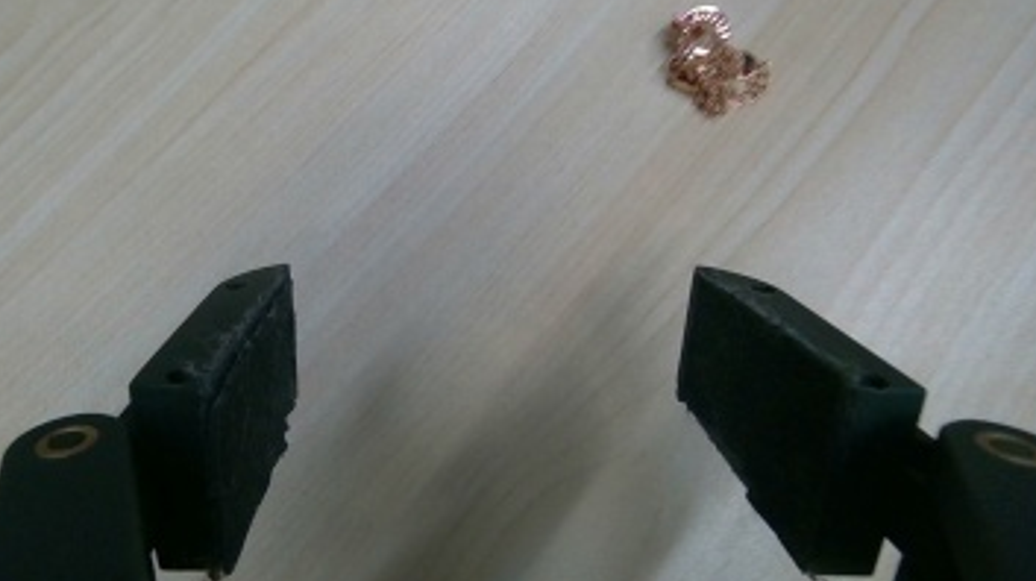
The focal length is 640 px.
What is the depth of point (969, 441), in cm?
6.3
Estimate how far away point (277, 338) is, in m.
0.089
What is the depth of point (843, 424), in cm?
6.7
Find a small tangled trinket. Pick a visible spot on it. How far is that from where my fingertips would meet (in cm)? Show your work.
Where the fingertips would meet: at (488, 312), depth ≈ 11.4 cm
Small tangled trinket: at (717, 71), depth ≈ 14.5 cm
Ahead = object depth - fingertip depth = 14.5 - 11.4 = 3.1 cm
Right of the fingertips ≈ 5.5 cm
Down from the fingertips ≈ -5.3 cm
Total distance = √(ahead² + right² + down²) = √(3.1² + 5.5² + (-5.3)²) = 8.2 cm
